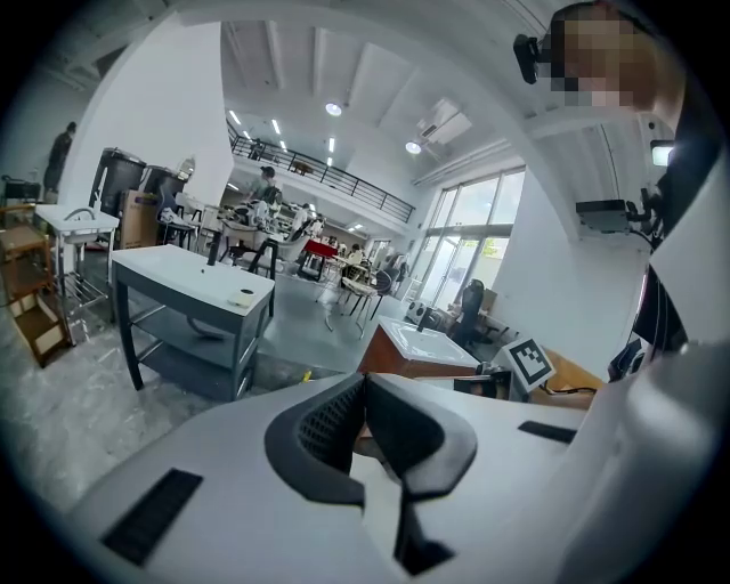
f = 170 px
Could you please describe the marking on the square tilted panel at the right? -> It has a blocky black-and-white pattern, like a printed fiducial marker.
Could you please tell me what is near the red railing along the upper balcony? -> The balcony railing is black, not red.
Which is nearer to us in this shot, the brown cabinet at [402, 364] or the spot at [346, 362]? -> The brown cabinet at [402, 364] sits closer.
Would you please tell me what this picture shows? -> A fisheye view past a gripper's dark jaws shows a bright, high-ceilinged workshop with tables, chairs, equipment and several people, one of them close by at the upper right.
